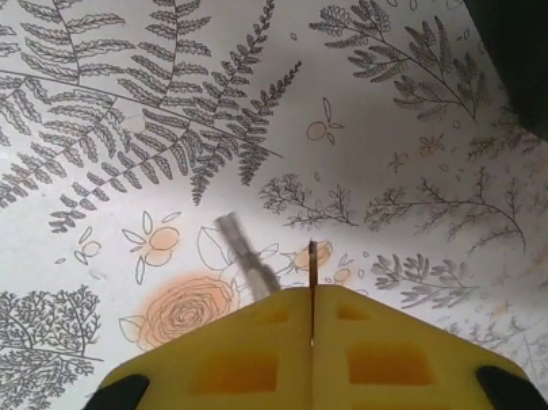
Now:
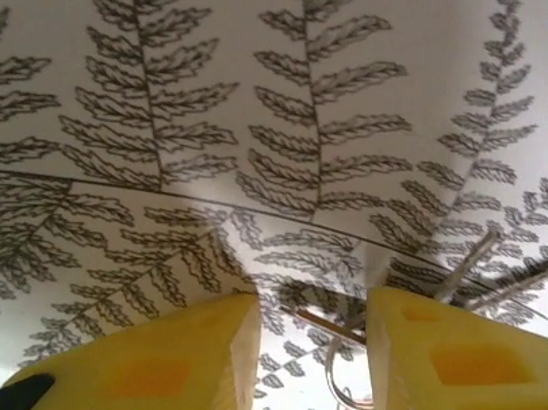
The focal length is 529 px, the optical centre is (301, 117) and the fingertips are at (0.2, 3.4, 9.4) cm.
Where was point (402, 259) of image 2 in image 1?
[151, 110]
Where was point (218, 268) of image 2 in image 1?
[25, 117]
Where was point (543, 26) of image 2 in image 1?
out of view
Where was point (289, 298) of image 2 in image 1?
[80, 139]
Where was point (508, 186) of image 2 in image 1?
[207, 57]
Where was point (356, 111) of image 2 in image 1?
[85, 12]
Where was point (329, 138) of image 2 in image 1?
[73, 29]
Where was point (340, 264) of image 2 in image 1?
[108, 114]
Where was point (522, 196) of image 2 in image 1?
[221, 64]
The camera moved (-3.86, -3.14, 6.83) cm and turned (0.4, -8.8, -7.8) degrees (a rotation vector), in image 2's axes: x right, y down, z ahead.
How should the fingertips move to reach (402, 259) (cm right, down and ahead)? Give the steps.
Same point in image 1: (151, 110)
Lens distortion: small
Without the rotation = (151, 110) rotated by (-0.4, 8.8, 7.8) degrees = (238, 100)
Shift in x = 238 − 402 = -164 px
Pixels from centre = 238 − 301 = -63 px
Depth = (focal length × move right − pixels from centre × move ahead) / shift = (529 × (-3.86) − (-63) × 6.83) / (-164) = (-2041.94 − (-430.29)) / (-164) = -1611.65 / (-164) = 9.8 cm
Right of the camera = (x − centre x) × depth / focal length = (402 − 301) × 9.8 / 529 = 1.9 cm
Down from the camera = (y − centre y) × depth / focal length = (259 − 117) × 9.8 / 529 = 2.6 cm
Offset = (right, down, depth) − fingertips = (1.9, 2.6, 9.8) − (0.2, 3.4, 9.4) = (1.7, -0.8, 0.4) cm
Between the fingers? maybe
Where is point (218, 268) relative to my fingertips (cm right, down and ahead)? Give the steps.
Same point in image 1: (25, 117)
Lens distortion: small
Without the rotation = (25, 117) rotated by (-0.4, 8.8, 7.8) degrees = (123, 91)
Shift in y = 91 − 268 = -177 px
Pixels from centre = 91 − 117 = -26 px
Depth = (focal length × move down − pixels from centre × move ahead) / shift = (529 × (-3.14) − (-26) × 6.83) / (-177) = (-1661.06 − (-177.58)) / (-177) = -1483.48 / (-177) = 8.4 cm
Right of the camera = (x − centre x) × depth / focal length = (218 − 301) × 8.4 / 529 = -1.3 cm
Down from the camera = (y − centre y) × depth / focal length = (268 − 117) × 8.4 / 529 = 2.4 cm
Offset = (right, down, depth) − fingertips = (-1.3, 2.4, 8.4) − (0.2, 3.4, 9.4) = (-1.5, -1.0, -1.0) cm
Between the fingers? maybe
